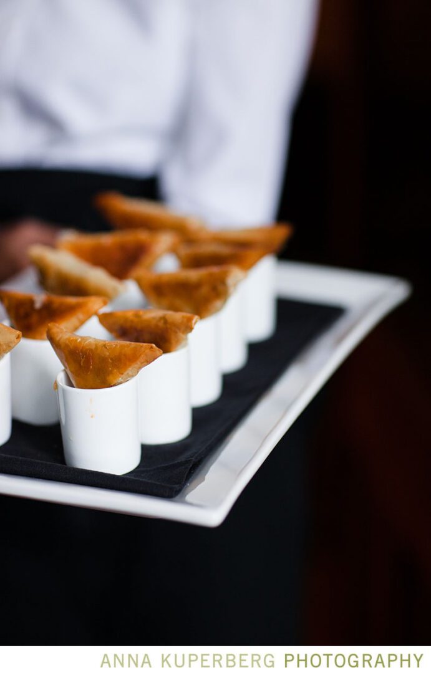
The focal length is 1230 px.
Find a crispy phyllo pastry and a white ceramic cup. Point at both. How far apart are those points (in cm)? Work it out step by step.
Crispy phyllo pastry: pixel (120, 250), depth ~ 88.5 cm
White ceramic cup: pixel (100, 426), depth ~ 67.4 cm
Gap in the image plane ~ 11.2 cm
Depth gap = 88.5 - 67.4 = 21.1 cm
Distance = sqrt(gap in the image plane**2 + depth gap**2) = sqrt(11.2**2 + 21.1**2) = 23.9 cm
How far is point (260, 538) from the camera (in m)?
0.968
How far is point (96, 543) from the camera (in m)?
0.860
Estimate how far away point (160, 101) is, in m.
1.159
